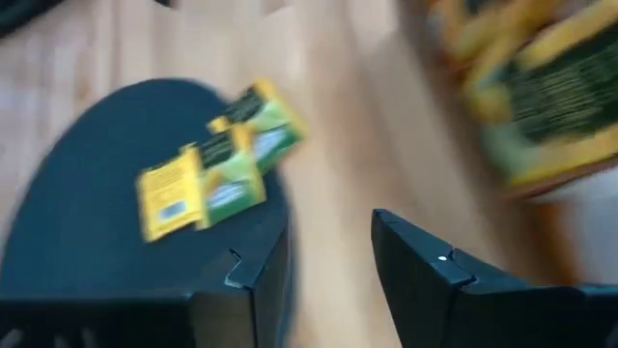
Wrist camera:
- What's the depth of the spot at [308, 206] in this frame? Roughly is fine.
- 246 millimetres or so.
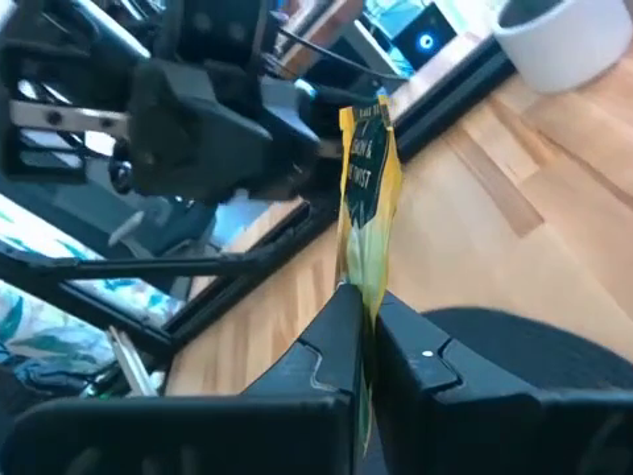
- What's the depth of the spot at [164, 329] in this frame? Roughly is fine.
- 681 millimetres or so.
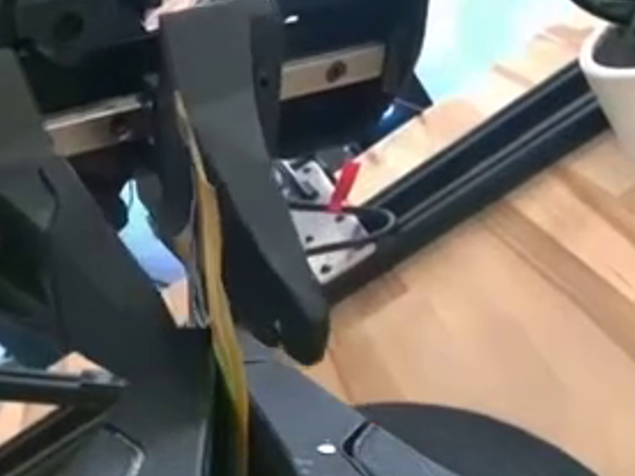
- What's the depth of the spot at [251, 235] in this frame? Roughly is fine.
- 129 millimetres or so.
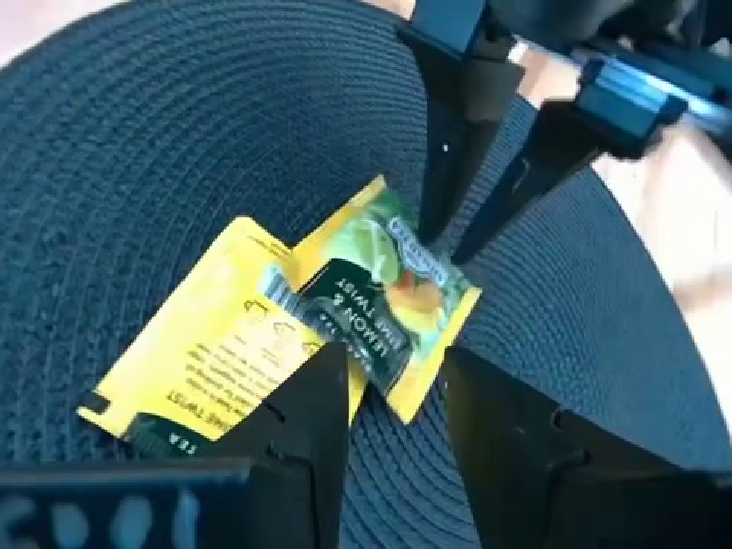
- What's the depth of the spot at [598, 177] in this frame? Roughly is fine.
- 321 millimetres or so.
